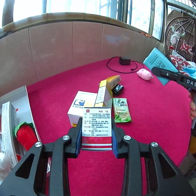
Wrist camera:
How much is the width of the red carton near (x=96, y=128)?
(a) 10 mm (b) 32 mm (c) 18 mm (d) 5 mm
(b)
Where along the depth axis is the red carton near (x=96, y=128), counting from the camera?
(a) 192 mm (b) 47 mm (c) 95 mm (d) 23 mm
(c)
